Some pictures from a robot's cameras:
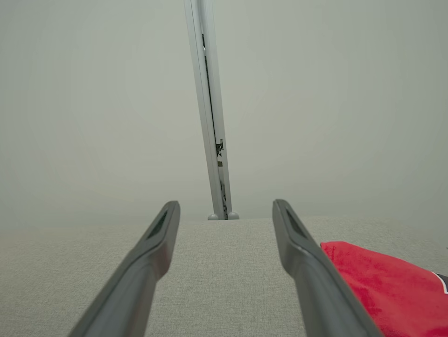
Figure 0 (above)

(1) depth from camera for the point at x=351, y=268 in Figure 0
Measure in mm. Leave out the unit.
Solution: 261
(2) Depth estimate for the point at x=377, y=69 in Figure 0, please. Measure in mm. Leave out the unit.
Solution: 635
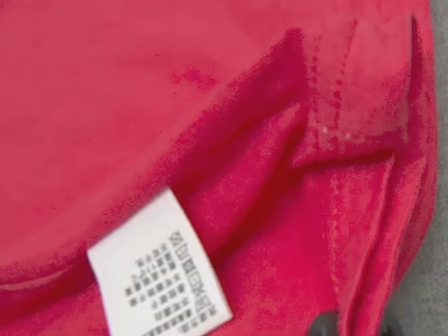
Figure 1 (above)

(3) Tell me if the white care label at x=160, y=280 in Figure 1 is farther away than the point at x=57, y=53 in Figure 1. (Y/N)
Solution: N.
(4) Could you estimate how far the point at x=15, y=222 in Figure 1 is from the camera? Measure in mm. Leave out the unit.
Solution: 191
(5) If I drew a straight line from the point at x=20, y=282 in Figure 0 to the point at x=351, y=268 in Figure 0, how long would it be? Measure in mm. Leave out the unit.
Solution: 488
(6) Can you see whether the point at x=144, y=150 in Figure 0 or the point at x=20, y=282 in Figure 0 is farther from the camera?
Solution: point at x=144, y=150 in Figure 0
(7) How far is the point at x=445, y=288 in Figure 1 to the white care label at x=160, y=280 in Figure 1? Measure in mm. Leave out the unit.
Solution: 64
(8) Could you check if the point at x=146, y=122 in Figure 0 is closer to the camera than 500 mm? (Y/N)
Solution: N.
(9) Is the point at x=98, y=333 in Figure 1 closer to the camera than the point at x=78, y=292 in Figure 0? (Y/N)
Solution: Y.
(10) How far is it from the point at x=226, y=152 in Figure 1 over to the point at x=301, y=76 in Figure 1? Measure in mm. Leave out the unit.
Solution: 25
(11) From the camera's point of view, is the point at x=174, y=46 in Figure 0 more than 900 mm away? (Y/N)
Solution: N.
